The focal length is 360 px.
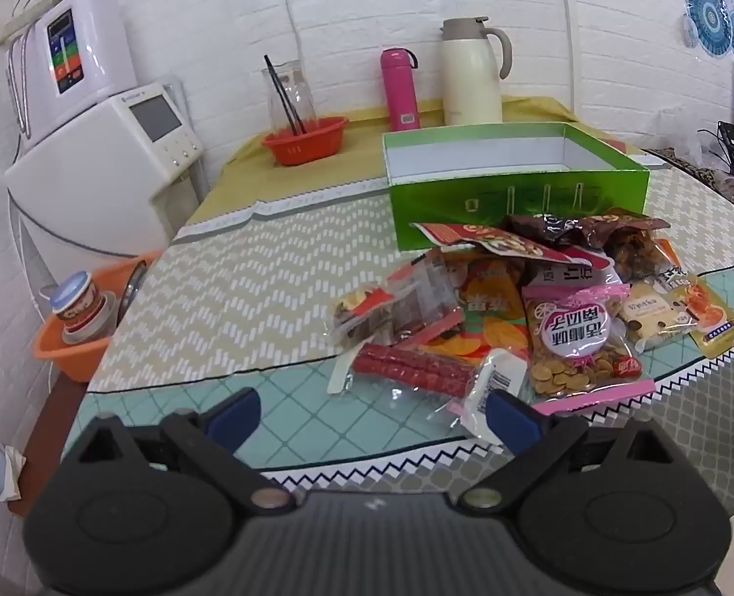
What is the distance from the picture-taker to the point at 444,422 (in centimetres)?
20.1

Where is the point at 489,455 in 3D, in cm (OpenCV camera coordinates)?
(6.6, 8.6, 17.6)

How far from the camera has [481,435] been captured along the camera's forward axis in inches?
7.13

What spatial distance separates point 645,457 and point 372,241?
33.5cm

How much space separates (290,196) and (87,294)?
437 millimetres

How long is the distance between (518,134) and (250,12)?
0.639 metres

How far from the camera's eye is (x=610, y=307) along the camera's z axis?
198 millimetres

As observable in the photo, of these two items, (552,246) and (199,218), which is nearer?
(552,246)

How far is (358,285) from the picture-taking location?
1.048ft

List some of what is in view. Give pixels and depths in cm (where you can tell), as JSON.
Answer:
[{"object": "green box", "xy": [518, 209]}, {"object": "snack packets", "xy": [513, 316], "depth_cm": 23.7}]

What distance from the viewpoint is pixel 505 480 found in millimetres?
63

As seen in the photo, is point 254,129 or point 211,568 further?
point 254,129

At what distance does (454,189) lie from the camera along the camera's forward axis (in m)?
0.306

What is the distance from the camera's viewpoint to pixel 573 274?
24.1 cm

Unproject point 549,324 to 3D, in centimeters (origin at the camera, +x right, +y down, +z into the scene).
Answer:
(11.3, 1.6, 20.4)

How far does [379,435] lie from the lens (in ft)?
0.662

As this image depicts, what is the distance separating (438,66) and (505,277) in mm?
695

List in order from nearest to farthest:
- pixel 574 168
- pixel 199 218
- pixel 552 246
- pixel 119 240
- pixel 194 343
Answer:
pixel 552 246, pixel 194 343, pixel 574 168, pixel 199 218, pixel 119 240
